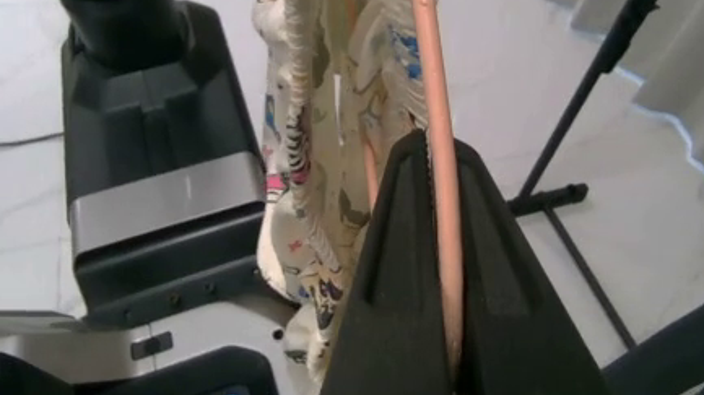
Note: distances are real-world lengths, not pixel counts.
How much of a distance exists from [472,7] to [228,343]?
1.599 metres

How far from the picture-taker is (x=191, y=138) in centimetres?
44.5

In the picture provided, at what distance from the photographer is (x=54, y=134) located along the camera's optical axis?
122.0 centimetres

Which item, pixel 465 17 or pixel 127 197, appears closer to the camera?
pixel 127 197

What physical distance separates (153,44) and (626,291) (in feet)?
3.606

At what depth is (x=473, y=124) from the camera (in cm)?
139.6

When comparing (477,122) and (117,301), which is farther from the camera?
(477,122)

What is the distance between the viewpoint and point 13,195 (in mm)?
1122

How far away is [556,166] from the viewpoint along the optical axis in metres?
1.340

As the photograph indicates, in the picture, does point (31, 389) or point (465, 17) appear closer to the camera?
point (31, 389)

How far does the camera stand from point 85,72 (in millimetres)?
464

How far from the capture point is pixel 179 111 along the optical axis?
46.0cm

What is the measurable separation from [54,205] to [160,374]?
2.957 ft

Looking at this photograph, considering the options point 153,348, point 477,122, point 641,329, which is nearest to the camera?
point 153,348

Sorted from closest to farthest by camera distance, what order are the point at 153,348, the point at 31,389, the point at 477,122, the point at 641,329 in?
the point at 31,389 < the point at 153,348 < the point at 641,329 < the point at 477,122

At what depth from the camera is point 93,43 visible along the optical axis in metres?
0.446

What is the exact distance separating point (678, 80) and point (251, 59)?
119.4 cm

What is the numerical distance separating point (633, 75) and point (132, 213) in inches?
62.67

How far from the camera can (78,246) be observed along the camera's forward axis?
0.401 m

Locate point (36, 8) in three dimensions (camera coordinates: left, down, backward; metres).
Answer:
(0.861, -0.517, -1.447)

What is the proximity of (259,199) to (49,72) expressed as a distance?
1189 millimetres

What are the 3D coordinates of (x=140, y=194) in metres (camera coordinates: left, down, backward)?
(0.164, -0.003, -0.420)

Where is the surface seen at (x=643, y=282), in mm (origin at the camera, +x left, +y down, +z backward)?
(-663, 193, -1161)
